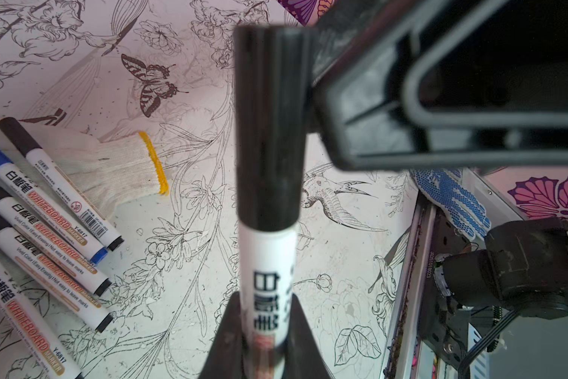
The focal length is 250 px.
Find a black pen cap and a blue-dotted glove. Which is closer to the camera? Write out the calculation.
Black pen cap: pixel (10, 126), depth ≈ 21.2 cm
Blue-dotted glove: pixel (438, 182), depth ≈ 46.8 cm
Comparison: 21.2 < 46.8
Closer to the camera: black pen cap
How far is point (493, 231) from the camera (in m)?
0.31
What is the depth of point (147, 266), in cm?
23.2
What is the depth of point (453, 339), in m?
0.33
